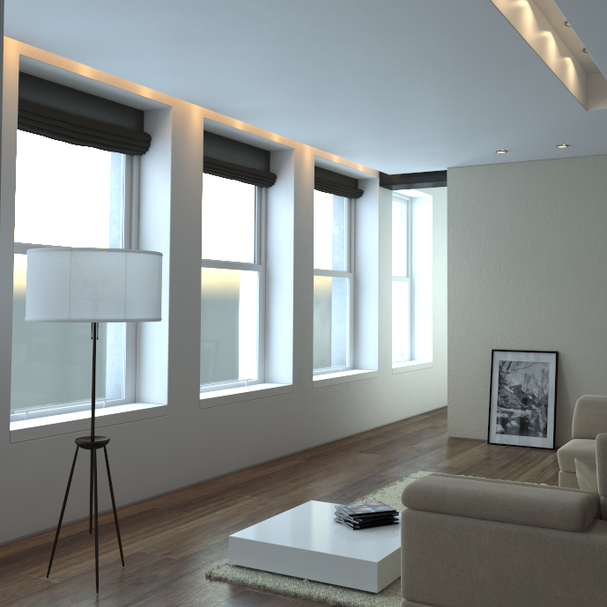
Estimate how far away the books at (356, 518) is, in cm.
458.0
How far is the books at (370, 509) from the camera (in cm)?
458.1
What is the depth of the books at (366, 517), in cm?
457.9
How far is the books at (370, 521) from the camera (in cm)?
455.6
